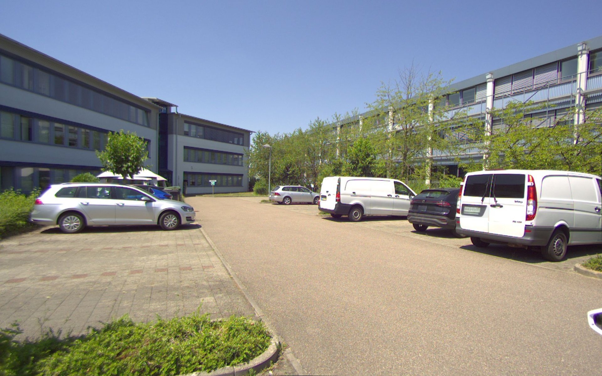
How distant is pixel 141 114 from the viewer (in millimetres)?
33236

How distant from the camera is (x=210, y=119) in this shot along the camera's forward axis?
4345cm

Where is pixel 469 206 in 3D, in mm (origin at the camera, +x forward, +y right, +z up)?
(7407, 3990, -366)

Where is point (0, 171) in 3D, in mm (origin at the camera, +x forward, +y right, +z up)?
(19737, -19391, 1146)

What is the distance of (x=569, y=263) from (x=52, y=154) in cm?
2854

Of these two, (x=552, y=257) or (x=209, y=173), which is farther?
(x=209, y=173)

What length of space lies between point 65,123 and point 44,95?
2.58 metres

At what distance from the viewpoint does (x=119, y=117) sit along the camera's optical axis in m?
29.3

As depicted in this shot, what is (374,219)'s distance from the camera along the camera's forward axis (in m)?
13.0

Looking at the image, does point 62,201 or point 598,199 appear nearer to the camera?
point 598,199

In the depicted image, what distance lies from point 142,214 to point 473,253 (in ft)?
30.9

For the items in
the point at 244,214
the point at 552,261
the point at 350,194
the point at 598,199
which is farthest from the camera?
the point at 244,214

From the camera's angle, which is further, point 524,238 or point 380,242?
point 380,242

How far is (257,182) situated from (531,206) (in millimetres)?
42977

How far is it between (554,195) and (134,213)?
36.4 feet

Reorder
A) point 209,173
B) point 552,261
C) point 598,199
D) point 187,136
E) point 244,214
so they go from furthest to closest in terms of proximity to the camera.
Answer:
1. point 209,173
2. point 187,136
3. point 244,214
4. point 598,199
5. point 552,261

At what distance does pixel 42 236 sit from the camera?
8097mm

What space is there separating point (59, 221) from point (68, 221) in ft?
0.71

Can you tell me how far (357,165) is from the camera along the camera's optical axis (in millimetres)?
16110

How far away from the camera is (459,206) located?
7557mm

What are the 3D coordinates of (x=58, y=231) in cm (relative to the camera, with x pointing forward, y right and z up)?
(904, -718, -115)

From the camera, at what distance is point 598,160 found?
10.9 m

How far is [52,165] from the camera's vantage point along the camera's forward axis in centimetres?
2240
